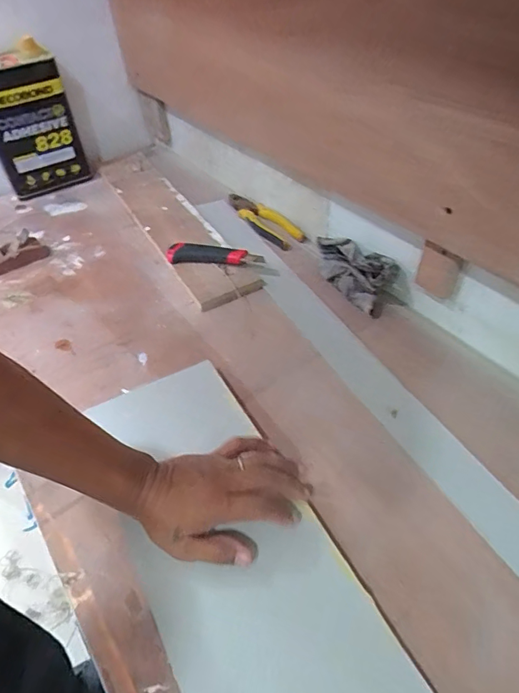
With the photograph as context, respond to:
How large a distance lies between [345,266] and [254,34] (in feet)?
1.223

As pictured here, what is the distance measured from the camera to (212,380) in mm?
581

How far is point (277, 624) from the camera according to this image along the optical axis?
15.38 inches

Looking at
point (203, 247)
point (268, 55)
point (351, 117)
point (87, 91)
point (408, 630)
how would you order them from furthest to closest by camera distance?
point (87, 91), point (203, 247), point (268, 55), point (351, 117), point (408, 630)

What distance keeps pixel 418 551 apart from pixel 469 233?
1.150ft

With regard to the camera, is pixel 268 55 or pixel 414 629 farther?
pixel 268 55

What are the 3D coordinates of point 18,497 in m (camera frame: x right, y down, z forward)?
(-0.779, 0.487, 1.432)

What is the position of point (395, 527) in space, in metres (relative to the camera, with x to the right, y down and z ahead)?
(0.141, 0.188, 0.460)

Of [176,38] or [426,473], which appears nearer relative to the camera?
[426,473]

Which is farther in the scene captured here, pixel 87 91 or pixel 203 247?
pixel 87 91

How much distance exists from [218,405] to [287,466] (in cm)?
15.0

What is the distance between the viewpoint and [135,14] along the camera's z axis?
0.881 meters

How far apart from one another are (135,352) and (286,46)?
0.472 metres

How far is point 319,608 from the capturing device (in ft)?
1.300

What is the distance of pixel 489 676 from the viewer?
373 mm

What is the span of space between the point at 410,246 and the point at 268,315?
23.1 cm

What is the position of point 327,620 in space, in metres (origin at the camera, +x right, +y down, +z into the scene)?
(0.059, 0.241, 0.390)

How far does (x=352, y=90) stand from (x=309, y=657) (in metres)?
0.609

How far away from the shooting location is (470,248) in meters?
0.519

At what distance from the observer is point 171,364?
0.619 meters

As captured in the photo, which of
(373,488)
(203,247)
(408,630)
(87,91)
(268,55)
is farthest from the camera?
(87,91)

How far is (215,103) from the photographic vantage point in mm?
870

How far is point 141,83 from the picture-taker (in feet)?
3.300
